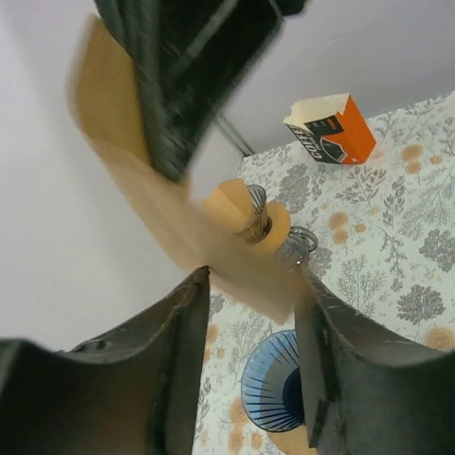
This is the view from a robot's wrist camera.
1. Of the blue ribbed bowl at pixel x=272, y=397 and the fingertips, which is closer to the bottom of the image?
The blue ribbed bowl at pixel x=272, y=397
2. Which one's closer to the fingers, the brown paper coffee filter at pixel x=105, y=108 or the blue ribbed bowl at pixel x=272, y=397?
The brown paper coffee filter
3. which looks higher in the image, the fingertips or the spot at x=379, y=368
The fingertips
